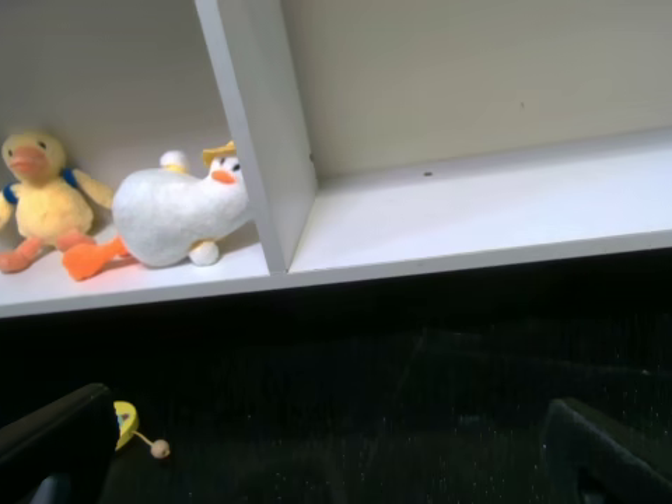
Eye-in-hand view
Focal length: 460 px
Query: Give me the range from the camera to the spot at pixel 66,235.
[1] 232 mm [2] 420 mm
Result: [2] 420 mm
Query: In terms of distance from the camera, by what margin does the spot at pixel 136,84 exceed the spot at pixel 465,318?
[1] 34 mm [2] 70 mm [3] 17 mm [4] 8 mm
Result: [2] 70 mm
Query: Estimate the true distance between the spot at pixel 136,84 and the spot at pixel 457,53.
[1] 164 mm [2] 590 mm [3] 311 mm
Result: [3] 311 mm
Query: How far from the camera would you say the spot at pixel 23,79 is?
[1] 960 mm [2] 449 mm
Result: [2] 449 mm
